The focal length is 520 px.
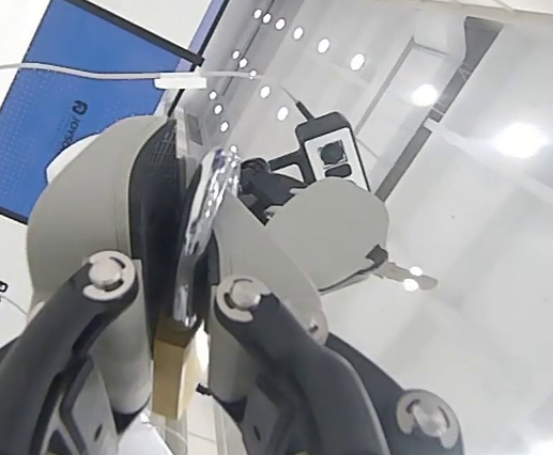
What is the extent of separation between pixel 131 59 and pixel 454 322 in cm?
661.0

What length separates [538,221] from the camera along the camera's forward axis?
7.492 meters

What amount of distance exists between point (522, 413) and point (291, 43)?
25.747 feet

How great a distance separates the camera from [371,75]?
9.904 metres

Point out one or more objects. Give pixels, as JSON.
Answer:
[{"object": "small silver key", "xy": [409, 276]}]

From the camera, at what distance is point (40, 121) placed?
3.160m

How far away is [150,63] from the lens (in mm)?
3103

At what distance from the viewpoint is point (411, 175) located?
930.0 centimetres

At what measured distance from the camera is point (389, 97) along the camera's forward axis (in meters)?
9.630

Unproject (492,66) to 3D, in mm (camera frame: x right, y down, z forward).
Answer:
(3362, -2520, 8326)

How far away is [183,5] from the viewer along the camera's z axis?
2955mm

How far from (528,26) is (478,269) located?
370.1cm

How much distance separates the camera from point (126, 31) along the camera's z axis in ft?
9.763

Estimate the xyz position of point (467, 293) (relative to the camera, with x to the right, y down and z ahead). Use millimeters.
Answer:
(2795, 948, 8213)

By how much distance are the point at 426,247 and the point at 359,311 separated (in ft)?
4.960
